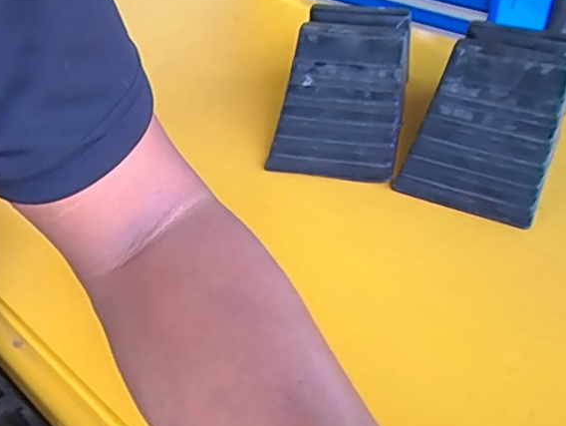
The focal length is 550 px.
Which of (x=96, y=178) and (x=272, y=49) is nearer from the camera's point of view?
(x=96, y=178)

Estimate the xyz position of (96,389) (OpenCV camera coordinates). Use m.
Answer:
(-0.102, 0.096, 0.309)

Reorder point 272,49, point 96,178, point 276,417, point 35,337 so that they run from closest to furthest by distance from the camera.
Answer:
point 276,417, point 96,178, point 35,337, point 272,49

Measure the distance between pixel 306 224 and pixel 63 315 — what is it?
0.596 ft

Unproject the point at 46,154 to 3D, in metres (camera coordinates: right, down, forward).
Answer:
(-0.096, -0.024, 0.228)

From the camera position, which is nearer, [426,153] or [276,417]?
[276,417]

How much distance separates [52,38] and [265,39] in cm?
42.0

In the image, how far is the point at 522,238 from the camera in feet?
1.20

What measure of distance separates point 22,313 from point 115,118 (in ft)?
0.57

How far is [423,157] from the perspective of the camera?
41.7cm

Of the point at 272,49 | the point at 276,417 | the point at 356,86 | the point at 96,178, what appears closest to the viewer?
the point at 276,417

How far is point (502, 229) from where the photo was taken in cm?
37.5

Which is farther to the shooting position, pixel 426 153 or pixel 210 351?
pixel 426 153

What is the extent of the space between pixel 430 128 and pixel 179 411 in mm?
286

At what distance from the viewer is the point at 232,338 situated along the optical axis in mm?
239

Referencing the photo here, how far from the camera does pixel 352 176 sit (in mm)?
425

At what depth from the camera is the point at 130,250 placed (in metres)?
0.28

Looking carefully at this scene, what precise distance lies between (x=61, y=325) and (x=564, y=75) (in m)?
0.39

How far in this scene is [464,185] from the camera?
40.1 centimetres

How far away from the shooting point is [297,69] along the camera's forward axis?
1.509ft

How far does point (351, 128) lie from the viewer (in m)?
0.44

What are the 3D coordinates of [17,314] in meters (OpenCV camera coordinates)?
(-0.166, 0.063, 0.356)

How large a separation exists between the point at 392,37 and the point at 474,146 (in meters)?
0.12
